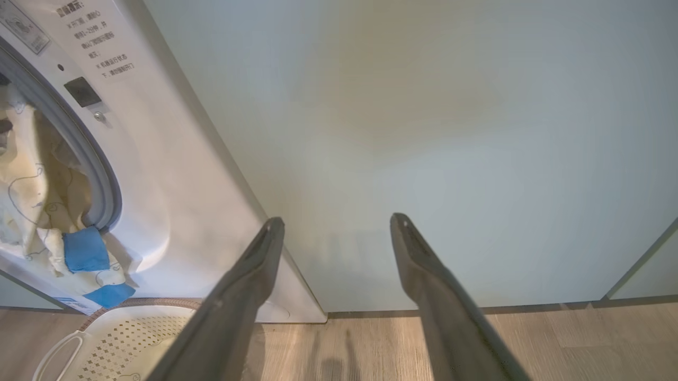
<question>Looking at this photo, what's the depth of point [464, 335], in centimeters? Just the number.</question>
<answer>6.1</answer>
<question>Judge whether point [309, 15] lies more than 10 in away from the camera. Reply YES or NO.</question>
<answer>NO</answer>
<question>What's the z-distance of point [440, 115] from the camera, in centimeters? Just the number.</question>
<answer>18.5</answer>
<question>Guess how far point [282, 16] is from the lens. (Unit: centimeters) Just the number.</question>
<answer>14.8</answer>
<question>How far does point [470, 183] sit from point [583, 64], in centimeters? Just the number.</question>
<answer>11.0</answer>
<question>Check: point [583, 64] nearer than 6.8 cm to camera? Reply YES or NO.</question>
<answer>NO</answer>
